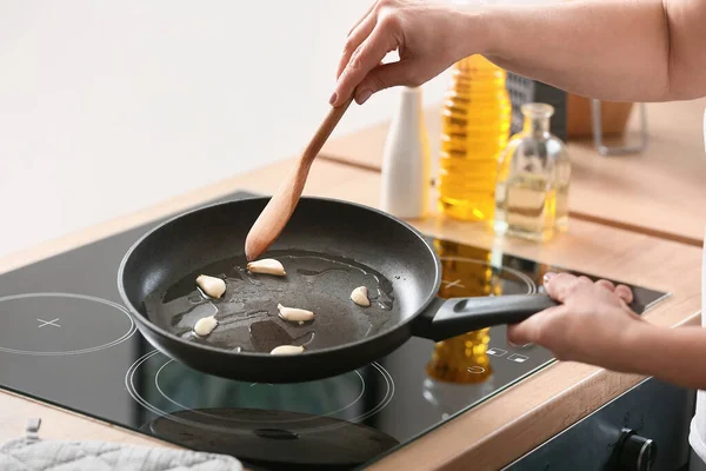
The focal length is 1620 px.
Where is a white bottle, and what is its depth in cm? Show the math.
Position in the image: (406, 160)
Opposite edges: (404, 218), (410, 87)
Apparent size = √((410 - 404)² + (218 - 87)²) = 131 px
True size ≈ 13.8 cm
Distance = focal length × true size / apparent size = 1620 × 13.8 / 131 = 170.7 cm
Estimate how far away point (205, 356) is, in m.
1.235
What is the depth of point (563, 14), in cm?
151.4
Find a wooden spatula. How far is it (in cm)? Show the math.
Position in the image: (290, 191)
Opposite edges: (248, 260), (351, 98)
Apparent size = √((351 - 248)² + (260 - 98)²) = 192 px
True size ≈ 16.8 cm
Distance = focal length × true size / apparent size = 1620 × 16.8 / 192 = 141.8 cm
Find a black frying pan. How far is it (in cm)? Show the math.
Position in the image: (308, 283)
Opposite edges: (118, 283), (552, 300)
Apparent size = √((552 - 118)² + (300 - 283)²) = 434 px
True size ≈ 38.2 cm
Distance = focal length × true size / apparent size = 1620 × 38.2 / 434 = 142.6 cm
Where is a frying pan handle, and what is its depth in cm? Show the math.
Position in the image: (477, 313)
Opposite edges: (414, 325), (555, 302)
Apparent size = √((555 - 414)² + (325 - 302)²) = 143 px
True size ≈ 11.3 cm
Distance = focal length × true size / apparent size = 1620 × 11.3 / 143 = 128.0 cm
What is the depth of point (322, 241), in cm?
152.4
